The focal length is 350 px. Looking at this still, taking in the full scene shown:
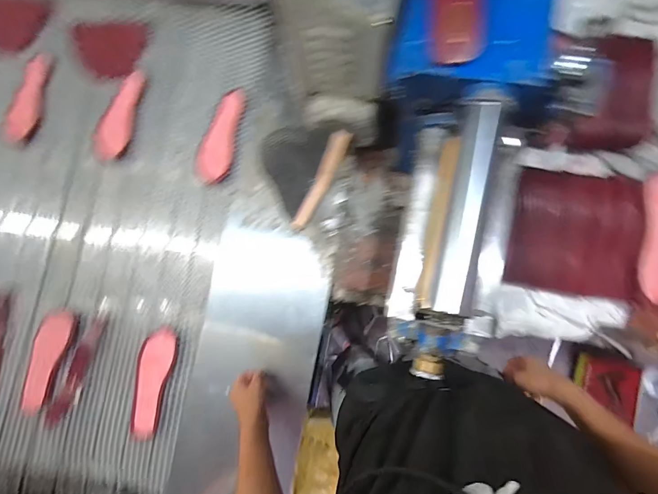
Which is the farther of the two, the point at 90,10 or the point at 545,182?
the point at 90,10

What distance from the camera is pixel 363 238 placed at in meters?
0.723

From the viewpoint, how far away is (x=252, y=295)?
73.2 cm

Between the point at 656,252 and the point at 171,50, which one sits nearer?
the point at 656,252

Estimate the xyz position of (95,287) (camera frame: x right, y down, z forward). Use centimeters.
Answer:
(-53.7, 9.4, 81.2)

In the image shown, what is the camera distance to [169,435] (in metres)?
0.746

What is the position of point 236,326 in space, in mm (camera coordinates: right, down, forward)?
(-192, 167, 729)

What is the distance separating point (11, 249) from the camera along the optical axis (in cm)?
80.1

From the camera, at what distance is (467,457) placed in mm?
283

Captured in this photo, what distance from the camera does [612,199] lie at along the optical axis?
608 mm

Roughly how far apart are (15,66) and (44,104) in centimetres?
12.1

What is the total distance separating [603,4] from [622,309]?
2.230ft

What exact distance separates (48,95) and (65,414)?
2.422 feet

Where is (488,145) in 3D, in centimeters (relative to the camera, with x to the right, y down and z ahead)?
(18.6, -11.8, 40.3)

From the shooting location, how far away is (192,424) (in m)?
0.742

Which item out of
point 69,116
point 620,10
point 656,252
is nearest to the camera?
point 656,252

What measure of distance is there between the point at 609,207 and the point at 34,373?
121.9 centimetres

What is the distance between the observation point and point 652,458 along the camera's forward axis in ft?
1.284

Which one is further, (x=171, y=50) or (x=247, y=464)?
(x=171, y=50)

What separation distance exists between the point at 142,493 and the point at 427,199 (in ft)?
2.792

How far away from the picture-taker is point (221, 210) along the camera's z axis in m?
0.804

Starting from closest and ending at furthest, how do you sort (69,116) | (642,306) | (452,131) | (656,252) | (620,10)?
(452,131) < (656,252) < (642,306) < (620,10) < (69,116)
